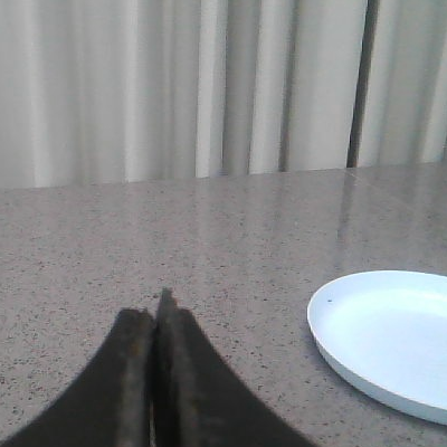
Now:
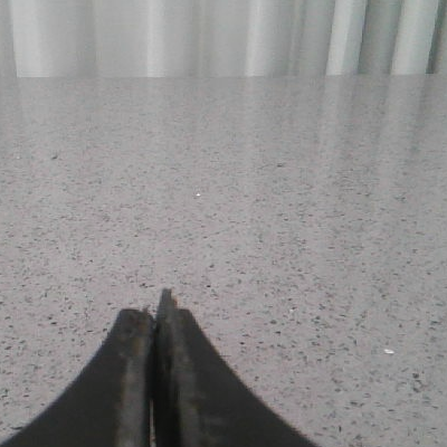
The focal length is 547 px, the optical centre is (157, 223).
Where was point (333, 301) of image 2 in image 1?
out of view
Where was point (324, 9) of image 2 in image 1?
[189, 123]
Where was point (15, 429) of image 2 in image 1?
out of view
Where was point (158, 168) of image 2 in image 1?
[48, 311]
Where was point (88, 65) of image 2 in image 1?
out of view
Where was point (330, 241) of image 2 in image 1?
hidden
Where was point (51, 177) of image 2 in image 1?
out of view
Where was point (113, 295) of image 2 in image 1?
out of view
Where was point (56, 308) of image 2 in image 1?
out of view
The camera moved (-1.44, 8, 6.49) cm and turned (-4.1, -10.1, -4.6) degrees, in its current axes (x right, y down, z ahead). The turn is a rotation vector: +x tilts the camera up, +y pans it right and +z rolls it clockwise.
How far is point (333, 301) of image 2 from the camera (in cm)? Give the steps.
In image 1: out of view, so can't triangulate
Depth by eye ≈ 26.3 cm
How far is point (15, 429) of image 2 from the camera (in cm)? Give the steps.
In image 1: out of view, so can't triangulate
Depth by eye ≈ 19.5 cm
